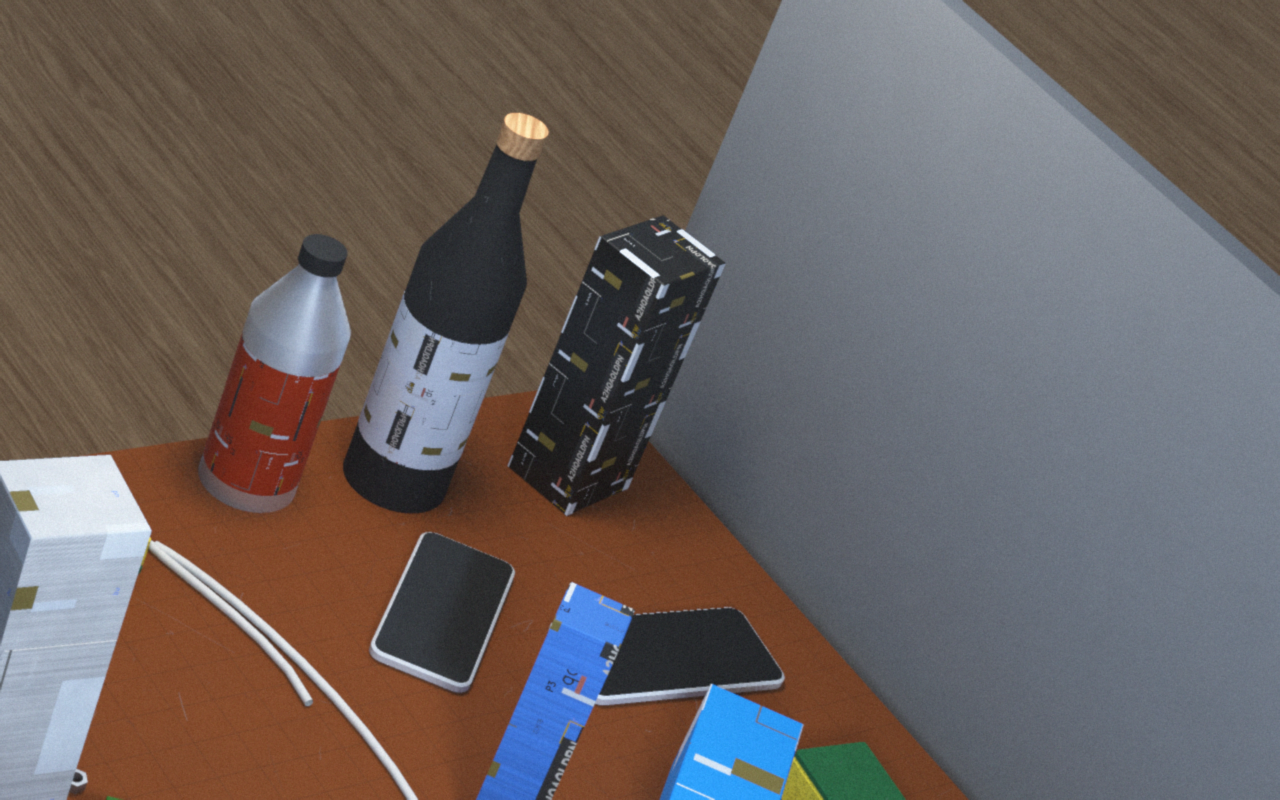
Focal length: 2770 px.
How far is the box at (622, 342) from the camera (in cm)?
202.5
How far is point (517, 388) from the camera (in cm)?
325.3
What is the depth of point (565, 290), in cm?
346.4
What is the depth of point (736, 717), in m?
1.758
